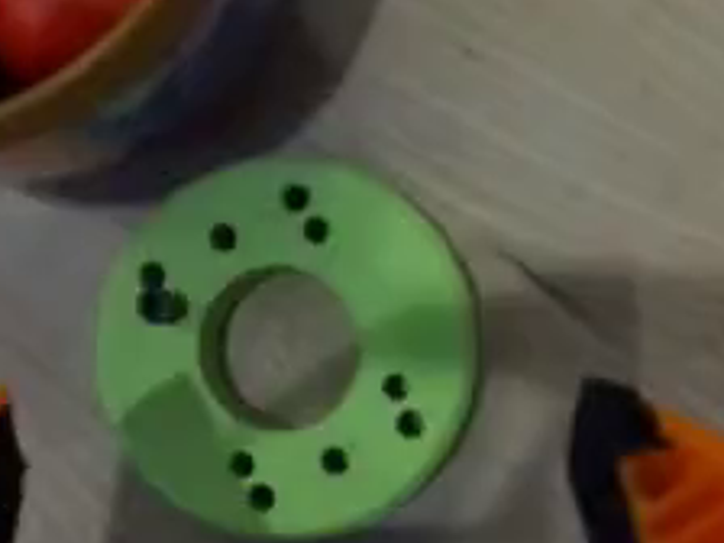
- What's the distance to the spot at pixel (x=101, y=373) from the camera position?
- 27.4cm.
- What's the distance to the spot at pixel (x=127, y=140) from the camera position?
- 25.4cm.
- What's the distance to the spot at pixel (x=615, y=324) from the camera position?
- 28.0cm.
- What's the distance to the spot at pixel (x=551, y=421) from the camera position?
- 28.0cm.
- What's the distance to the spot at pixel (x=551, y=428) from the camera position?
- 27.9cm.
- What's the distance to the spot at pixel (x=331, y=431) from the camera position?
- 26.6cm.
